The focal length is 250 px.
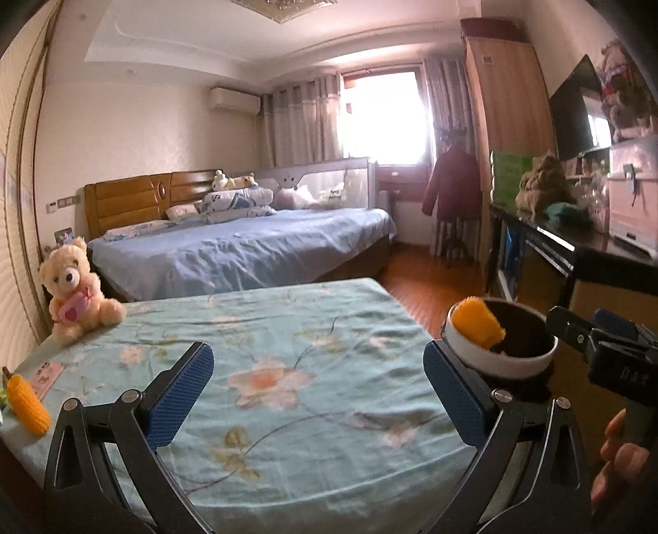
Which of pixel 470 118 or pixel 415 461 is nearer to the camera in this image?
pixel 415 461

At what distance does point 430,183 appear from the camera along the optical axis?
2.009 metres

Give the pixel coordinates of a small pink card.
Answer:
(47, 372)

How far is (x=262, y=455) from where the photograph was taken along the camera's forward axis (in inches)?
7.41

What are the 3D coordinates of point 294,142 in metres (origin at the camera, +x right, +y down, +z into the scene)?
(-0.301, -1.697, 3.060)

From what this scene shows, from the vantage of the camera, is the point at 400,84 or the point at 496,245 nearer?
the point at 496,245

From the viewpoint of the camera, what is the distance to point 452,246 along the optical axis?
2.306 m

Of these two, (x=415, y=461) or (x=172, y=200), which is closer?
(x=415, y=461)

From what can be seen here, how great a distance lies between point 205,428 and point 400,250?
270.1 cm

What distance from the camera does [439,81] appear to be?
1.897m

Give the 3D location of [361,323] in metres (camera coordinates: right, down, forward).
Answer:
(0.076, 0.090, 0.421)

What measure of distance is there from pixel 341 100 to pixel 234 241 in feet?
8.867

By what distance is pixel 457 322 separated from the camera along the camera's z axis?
32.1 centimetres

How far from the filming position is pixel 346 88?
260.9cm

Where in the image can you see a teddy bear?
[76,290]

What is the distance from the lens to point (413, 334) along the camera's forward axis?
37.2 centimetres

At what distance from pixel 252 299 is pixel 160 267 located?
1.207 ft

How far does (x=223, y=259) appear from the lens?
73.8 centimetres

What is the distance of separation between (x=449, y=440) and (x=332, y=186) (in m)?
2.279

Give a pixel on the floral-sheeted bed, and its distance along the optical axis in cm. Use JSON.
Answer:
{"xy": [288, 353], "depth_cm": 35.3}
